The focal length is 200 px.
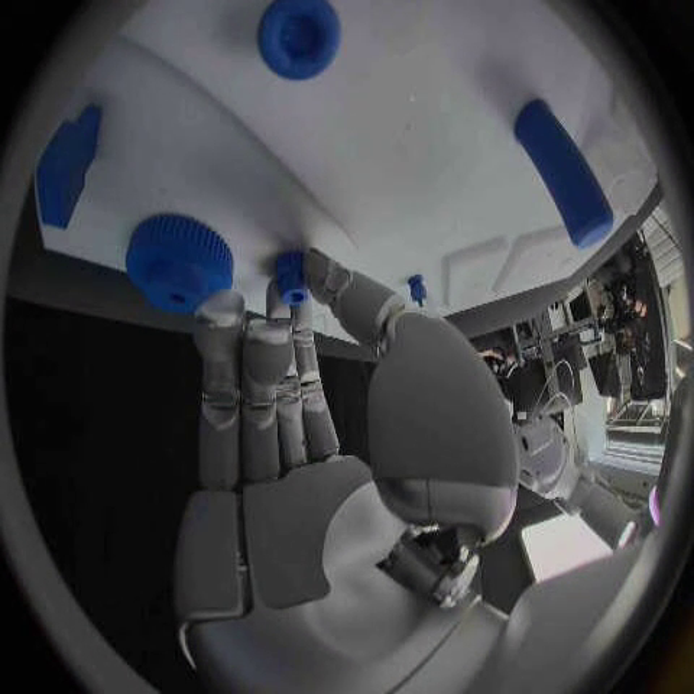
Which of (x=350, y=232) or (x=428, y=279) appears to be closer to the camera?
(x=350, y=232)

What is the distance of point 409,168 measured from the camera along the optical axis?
6.2cm

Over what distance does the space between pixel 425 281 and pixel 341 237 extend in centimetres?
9.9

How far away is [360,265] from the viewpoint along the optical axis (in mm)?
133

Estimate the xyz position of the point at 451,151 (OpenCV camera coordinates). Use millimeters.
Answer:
(41, -58, 52)

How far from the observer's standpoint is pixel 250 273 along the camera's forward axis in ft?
0.385

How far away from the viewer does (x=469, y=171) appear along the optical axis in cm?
6.0

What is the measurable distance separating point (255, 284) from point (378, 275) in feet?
0.305

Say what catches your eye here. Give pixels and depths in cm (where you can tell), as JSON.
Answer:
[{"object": "blue bar", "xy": [563, 171]}, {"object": "blue toothed wheel", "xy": [180, 262], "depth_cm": 6.3}, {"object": "round blue knob", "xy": [300, 33]}, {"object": "small blue peg", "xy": [291, 273], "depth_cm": 10.5}]

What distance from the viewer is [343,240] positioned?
0.353ft

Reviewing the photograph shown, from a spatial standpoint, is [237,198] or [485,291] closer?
[237,198]

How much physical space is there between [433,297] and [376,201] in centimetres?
15.2

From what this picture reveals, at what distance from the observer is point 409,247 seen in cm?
11.9

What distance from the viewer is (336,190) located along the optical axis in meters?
0.069

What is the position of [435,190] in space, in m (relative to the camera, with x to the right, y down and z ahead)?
(0.043, -0.057, 0.073)

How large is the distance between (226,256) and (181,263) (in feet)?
0.081

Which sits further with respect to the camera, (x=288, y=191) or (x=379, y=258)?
(x=379, y=258)

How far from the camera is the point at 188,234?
65 mm
